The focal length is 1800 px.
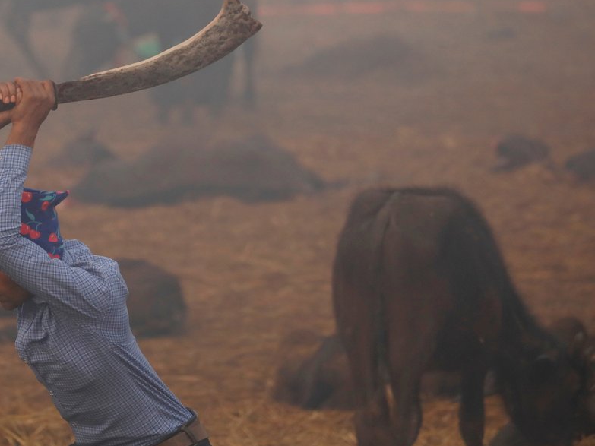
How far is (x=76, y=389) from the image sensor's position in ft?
18.4

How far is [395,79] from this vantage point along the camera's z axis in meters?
33.1

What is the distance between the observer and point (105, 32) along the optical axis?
2762 cm

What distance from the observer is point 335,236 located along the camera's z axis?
17272 mm

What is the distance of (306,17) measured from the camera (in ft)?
150

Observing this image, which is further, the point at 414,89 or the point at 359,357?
the point at 414,89

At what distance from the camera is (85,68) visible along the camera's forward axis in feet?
89.8

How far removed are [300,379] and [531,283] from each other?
393 cm

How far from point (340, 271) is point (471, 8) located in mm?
36411

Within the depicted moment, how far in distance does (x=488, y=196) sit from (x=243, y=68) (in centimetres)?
1737

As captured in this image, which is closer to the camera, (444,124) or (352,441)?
(352,441)

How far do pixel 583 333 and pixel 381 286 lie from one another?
4.35ft

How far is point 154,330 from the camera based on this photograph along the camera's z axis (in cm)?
1265

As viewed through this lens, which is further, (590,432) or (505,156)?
(505,156)

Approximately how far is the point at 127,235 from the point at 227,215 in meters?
1.70

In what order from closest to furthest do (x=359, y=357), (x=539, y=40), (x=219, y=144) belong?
(x=359, y=357) → (x=219, y=144) → (x=539, y=40)

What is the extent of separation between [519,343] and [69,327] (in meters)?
3.51

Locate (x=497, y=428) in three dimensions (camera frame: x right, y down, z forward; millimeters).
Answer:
(1095, 1124, 9894)

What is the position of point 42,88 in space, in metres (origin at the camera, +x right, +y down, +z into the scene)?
(-0.75, -0.40, 5.34)

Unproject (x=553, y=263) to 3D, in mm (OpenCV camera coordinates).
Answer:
(2142, 337, 15114)

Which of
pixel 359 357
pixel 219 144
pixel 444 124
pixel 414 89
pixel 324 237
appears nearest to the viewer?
pixel 359 357

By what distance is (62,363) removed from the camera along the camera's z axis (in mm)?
5517

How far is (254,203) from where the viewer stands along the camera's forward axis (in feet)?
64.3
